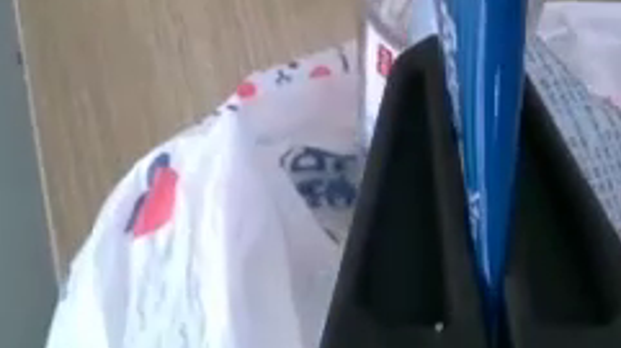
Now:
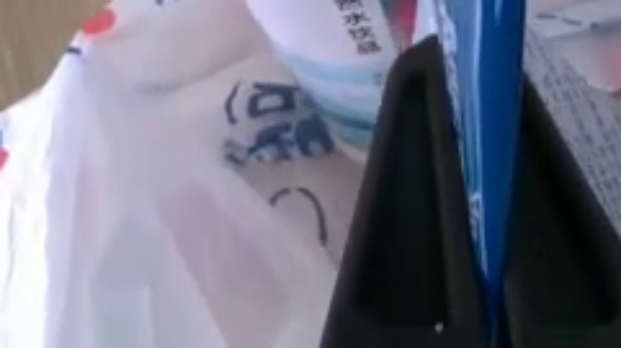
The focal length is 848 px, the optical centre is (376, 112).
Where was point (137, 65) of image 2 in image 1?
[261, 124]
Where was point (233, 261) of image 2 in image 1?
[313, 269]
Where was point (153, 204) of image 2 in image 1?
[274, 221]
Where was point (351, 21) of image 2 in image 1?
hidden
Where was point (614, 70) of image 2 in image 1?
hidden
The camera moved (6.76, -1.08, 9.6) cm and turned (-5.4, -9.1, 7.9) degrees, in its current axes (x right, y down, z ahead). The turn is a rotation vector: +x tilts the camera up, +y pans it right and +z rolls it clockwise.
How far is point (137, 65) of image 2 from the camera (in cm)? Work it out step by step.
Match in image 1: (261, 124)
Lens distortion: small
Corrected for the turn = (261, 124) rotated by (5.4, 9.1, -7.9) degrees = (393, 51)
Parallax in x = 393 − 137 = 256 px
Pixels from centre = 393 − 376 = 17 px
Depth = (focal length × move right − pixels from centre × move ahead) ÷ parallax = (848 × 6.76 − 17 × 9.6) ÷ 256 = (5732.48 − 163.2) ÷ 256 = 5569.28 ÷ 256 = 21.8 cm
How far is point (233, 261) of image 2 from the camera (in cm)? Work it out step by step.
Match in image 1: (313, 269)
Lens distortion: small
Corrected for the turn = (313, 269) rotated by (5.4, 9.1, -7.9) degrees = (464, 186)
Parallax in x = 464 − 233 = 231 px
Pixels from centre = 464 − 376 = 88 px
Depth = (focal length × move right − pixels from centre × move ahead) ÷ parallax = (848 × 6.76 − 88 × 9.6) ÷ 231 = (5732.48 − 844.8) ÷ 231 = 4887.68 ÷ 231 = 21.2 cm
